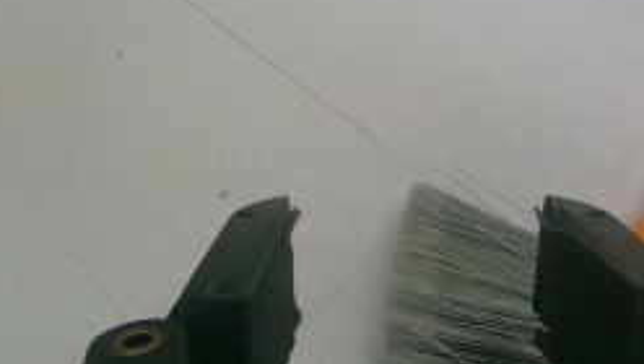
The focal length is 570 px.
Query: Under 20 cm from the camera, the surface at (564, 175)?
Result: Yes.
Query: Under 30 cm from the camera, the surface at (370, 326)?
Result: Yes.
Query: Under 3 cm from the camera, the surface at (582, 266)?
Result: No.
